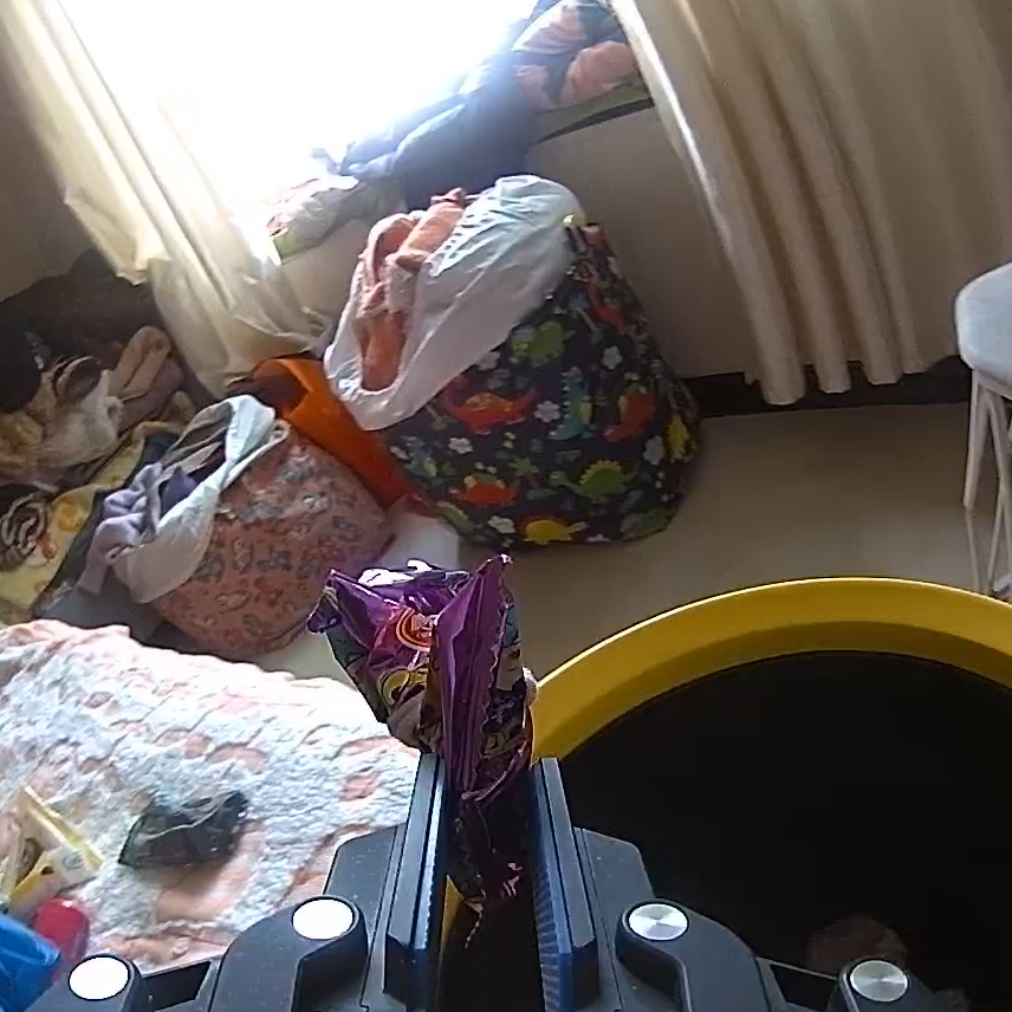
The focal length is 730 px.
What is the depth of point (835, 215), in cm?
87.8
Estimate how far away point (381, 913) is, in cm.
8.5
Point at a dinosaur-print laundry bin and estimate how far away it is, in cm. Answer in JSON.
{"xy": [568, 435], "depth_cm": 109.8}
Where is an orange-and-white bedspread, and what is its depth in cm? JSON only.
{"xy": [95, 719], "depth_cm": 46.8}
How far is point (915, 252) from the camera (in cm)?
88.8
